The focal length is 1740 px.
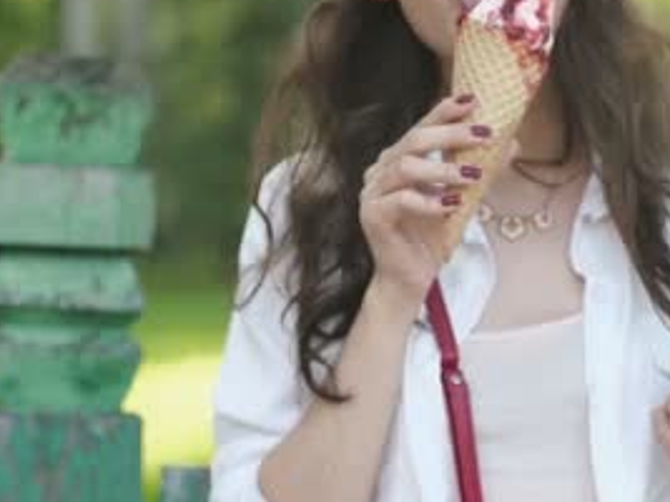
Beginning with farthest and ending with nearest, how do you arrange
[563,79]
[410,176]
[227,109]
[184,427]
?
[227,109] → [184,427] → [563,79] → [410,176]

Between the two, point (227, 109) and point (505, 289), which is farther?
point (227, 109)

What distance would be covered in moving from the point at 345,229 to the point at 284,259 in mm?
95

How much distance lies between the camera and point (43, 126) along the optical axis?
8.66 feet

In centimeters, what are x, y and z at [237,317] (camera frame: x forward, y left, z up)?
(243, 13, -9)

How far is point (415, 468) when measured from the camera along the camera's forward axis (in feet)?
7.47

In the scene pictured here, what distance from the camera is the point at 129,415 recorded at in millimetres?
2688

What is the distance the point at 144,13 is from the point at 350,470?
930 inches

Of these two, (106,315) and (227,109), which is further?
(227,109)

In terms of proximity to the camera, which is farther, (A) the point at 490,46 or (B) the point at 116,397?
(B) the point at 116,397

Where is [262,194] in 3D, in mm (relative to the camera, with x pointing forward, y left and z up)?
(2582, 107, 83)

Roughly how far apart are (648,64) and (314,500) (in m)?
0.84

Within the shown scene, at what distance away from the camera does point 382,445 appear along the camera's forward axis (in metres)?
2.27

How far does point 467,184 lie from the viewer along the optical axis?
215cm

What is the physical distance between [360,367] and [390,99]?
21.2 inches

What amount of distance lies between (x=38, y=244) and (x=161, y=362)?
15.7 metres

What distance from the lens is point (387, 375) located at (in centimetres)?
225

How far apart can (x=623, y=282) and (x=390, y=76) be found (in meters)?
0.51

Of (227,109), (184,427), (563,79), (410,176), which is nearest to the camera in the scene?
(410,176)

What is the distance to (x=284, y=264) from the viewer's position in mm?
2467

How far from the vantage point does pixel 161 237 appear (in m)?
33.0

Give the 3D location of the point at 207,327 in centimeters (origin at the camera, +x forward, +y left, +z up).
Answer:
(2270, 164, -98)

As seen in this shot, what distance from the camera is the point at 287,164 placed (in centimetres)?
260
